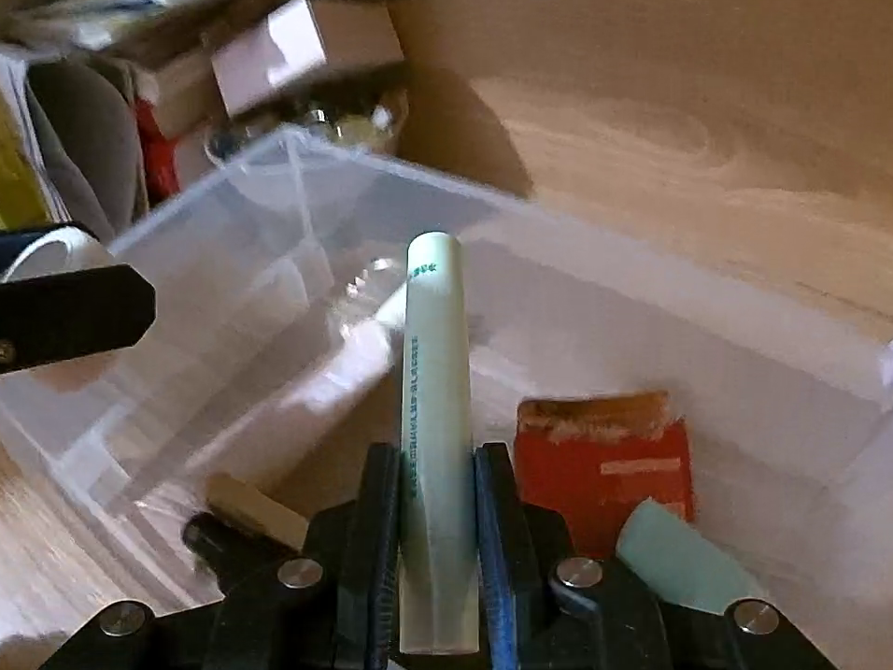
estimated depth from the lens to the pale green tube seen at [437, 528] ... 11 cm.
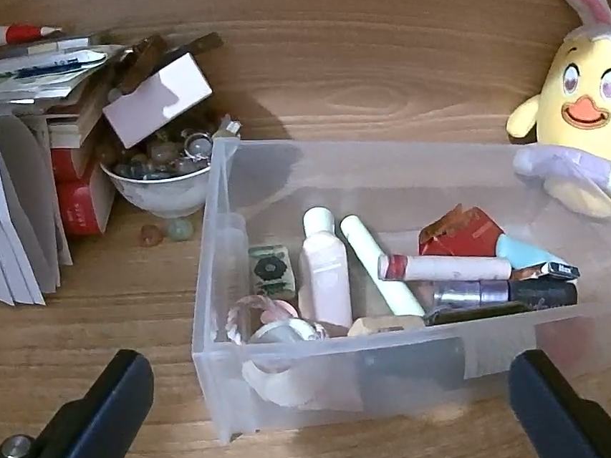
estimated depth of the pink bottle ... 28 cm.
